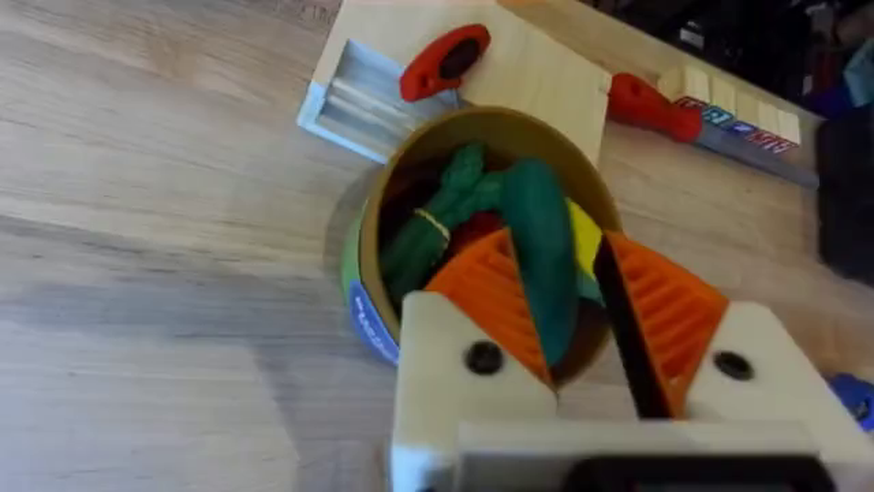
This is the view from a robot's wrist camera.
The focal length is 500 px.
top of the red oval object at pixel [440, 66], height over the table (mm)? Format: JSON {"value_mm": 67}
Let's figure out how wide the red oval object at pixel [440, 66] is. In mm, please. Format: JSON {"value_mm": 29}
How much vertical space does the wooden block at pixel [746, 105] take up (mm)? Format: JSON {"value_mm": 37}
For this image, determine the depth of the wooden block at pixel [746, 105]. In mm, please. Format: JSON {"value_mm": 493}
